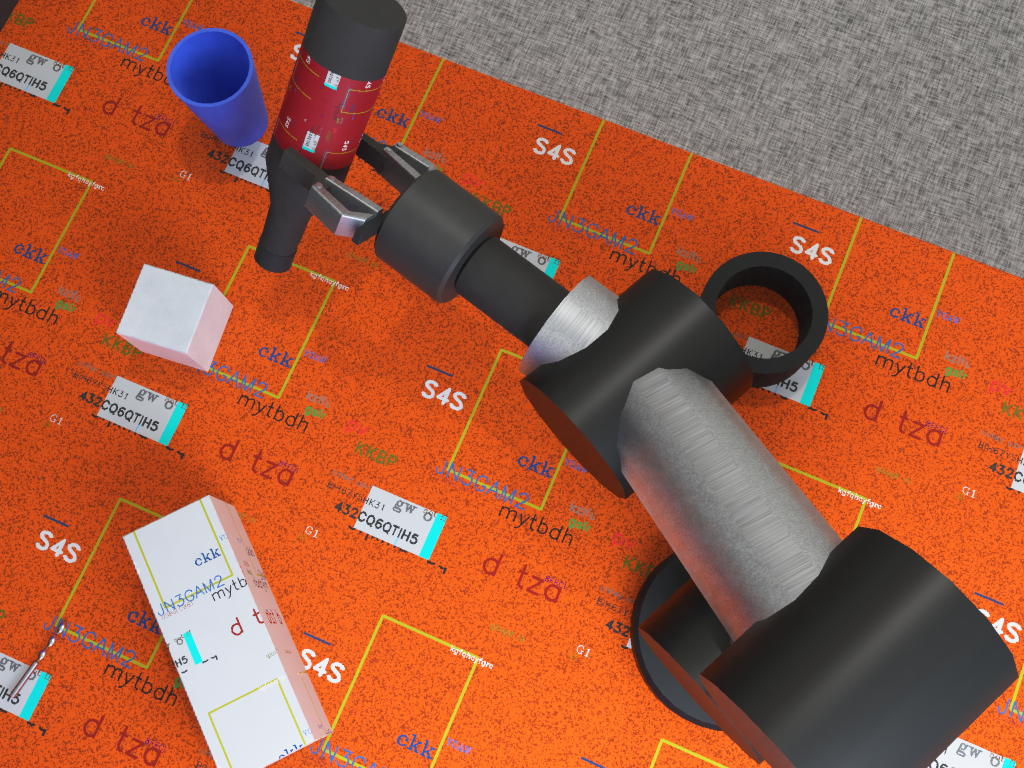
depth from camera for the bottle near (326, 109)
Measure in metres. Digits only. 0.748
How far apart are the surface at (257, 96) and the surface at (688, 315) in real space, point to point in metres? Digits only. 0.424
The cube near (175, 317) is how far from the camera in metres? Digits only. 0.865
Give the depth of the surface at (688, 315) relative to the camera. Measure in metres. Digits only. 0.716
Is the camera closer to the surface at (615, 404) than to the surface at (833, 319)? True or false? true
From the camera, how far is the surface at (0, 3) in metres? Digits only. 0.979
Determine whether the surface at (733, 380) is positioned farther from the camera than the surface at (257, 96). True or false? false
